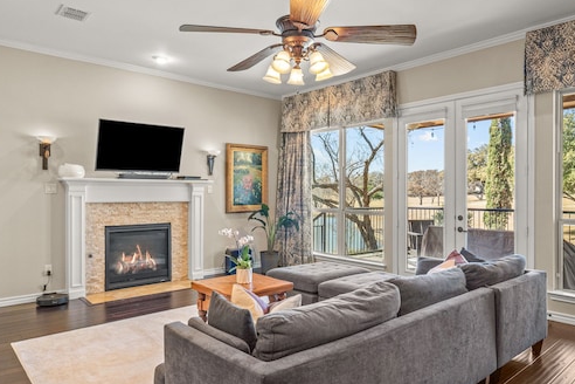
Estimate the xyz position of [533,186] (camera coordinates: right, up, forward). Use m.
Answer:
(2.50, 0.05, 4.11)

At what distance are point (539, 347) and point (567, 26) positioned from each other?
292 centimetres

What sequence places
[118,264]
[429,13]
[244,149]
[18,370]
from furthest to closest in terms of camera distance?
[244,149] → [118,264] → [429,13] → [18,370]

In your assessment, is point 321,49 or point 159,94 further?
point 159,94

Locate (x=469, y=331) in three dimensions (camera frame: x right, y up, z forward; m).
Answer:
(1.06, -0.81, 2.32)

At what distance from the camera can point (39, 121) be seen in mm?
4906

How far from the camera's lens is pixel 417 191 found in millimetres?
5203

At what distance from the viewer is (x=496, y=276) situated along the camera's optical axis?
107 inches

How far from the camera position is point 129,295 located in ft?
16.6

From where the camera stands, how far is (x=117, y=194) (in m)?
5.39

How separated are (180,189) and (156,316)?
2.18 meters

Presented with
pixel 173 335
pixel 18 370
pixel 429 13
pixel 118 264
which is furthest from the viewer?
pixel 118 264

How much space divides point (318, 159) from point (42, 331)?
4.36 metres

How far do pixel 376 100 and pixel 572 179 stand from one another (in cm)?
250

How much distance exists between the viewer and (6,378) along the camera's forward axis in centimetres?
281

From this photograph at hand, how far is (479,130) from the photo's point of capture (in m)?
4.61

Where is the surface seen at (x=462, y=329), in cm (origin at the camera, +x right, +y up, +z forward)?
(99, -78, 227)

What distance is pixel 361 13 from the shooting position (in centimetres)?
388

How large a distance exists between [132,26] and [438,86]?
3.46 m

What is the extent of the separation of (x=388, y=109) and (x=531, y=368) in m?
3.47

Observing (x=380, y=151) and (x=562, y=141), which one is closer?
(x=562, y=141)

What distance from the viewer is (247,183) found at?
6.72 metres

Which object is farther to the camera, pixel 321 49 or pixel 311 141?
pixel 311 141
